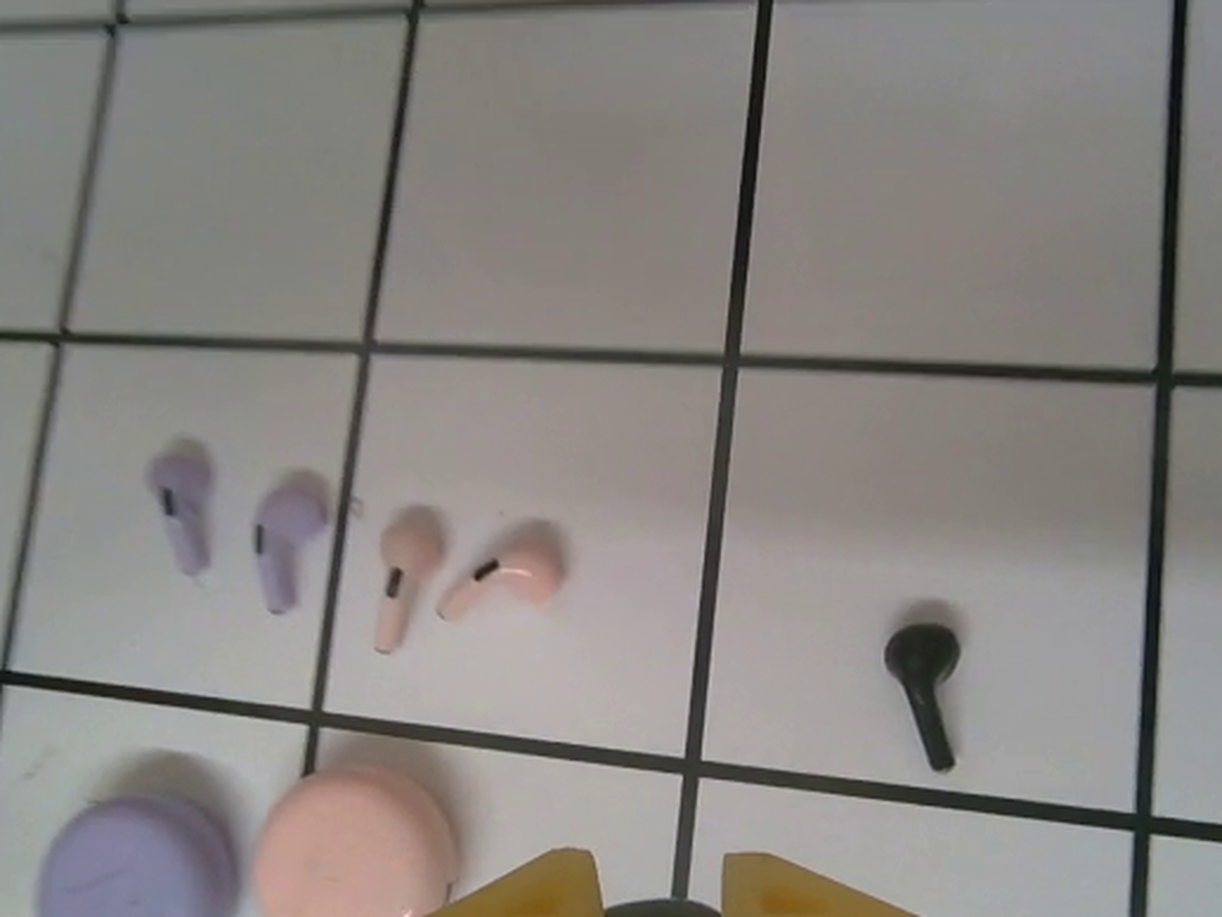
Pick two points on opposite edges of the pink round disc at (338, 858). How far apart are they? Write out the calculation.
Actual size ≈ 4.7 cm
Opposite edges: (259, 896), (443, 810)
Apparent size = √((443 - 259)² + (896 - 810)²) = 203 px
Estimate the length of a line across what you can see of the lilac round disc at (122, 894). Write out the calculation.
Actual size ≈ 4.8 cm
Opposite edges: (37, 885), (235, 908)
Apparent size = √((235 - 37)² + (908 - 885)²) = 199 px
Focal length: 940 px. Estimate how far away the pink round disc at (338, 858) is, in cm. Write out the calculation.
Distance = focal length × actual size / apparent size = 940 × 4.7 / 203 = 21.8 cm
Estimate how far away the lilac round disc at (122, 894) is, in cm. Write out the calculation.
Distance = focal length × actual size / apparent size = 940 × 4.8 / 199 = 22.7 cm
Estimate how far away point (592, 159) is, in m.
0.25
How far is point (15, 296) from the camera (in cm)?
28.0
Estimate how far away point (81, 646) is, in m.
0.26
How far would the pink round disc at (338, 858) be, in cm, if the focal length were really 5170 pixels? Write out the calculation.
Distance = focal length × actual size / apparent size = 5170 × 4.7 / 203 = 119.7 cm
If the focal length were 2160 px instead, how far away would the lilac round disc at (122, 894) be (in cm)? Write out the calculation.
Distance = focal length × actual size / apparent size = 2160 × 4.8 / 199 = 52.1 cm
